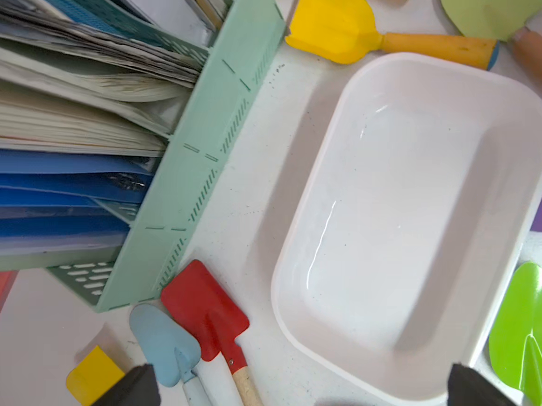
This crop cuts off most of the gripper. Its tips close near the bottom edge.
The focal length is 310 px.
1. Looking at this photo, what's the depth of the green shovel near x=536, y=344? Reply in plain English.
The green shovel near x=536, y=344 sits 267 millimetres from the camera.
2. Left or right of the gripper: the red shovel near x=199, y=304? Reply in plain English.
To line up with the red shovel near x=199, y=304, the gripper must shift left.
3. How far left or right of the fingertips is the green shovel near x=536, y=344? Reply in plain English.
The lateral move that lines the hand up with the green shovel near x=536, y=344 is 202 millimetres right.
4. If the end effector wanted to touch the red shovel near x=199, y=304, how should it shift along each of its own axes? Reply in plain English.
The fingertips will meet the red shovel near x=199, y=304 after a gripper-frame move of 110 millimetres left, 158 millimetres down and 202 millimetres forward.
